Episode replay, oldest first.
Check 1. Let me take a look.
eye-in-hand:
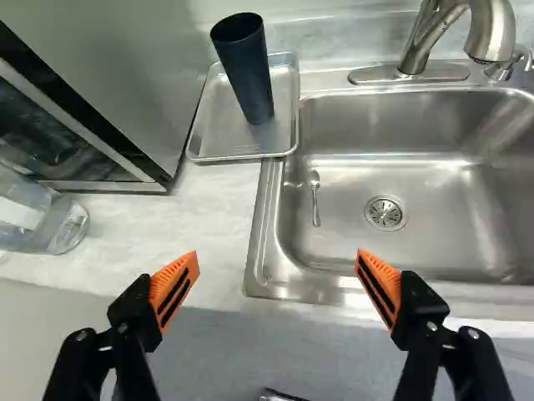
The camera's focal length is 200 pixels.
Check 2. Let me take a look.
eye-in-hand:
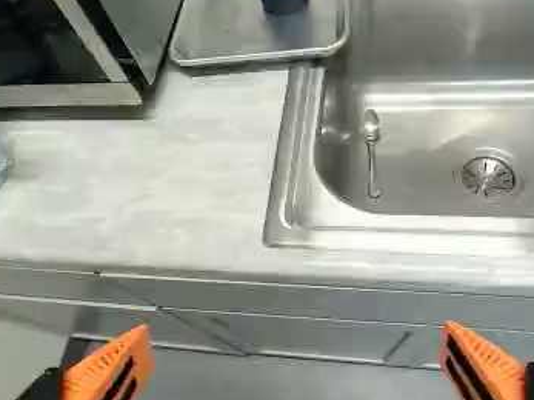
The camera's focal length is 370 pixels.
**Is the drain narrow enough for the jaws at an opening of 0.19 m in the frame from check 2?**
Yes.

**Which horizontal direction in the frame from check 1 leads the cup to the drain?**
Right.

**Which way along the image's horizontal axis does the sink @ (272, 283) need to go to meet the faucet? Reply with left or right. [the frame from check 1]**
Right.

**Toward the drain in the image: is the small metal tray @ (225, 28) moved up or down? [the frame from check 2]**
Down.

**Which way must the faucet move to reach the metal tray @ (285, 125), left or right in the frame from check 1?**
Left.

